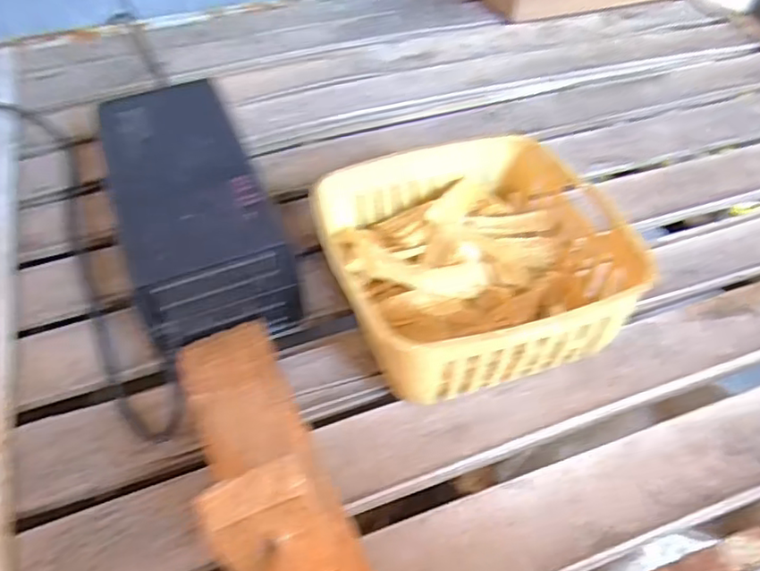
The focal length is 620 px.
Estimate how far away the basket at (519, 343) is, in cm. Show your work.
Opposite edges: (347, 298), (623, 215)
Real size: about 20.4 cm
Apparent size = sqrt((623 - 347)^2 + (298 - 215)^2) = 288 px
Distance = focal length * real size / apparent size = 620 * 20.4 / 288 = 43.9 cm
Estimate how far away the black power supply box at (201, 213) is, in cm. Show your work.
Opposite edges: (168, 86), (225, 328)
Real size: about 18.6 cm
Apparent size = sqrt((225 - 168)^2 + (328 - 86)^2) = 249 px
Distance = focal length * real size / apparent size = 620 * 18.6 / 249 = 46.3 cm
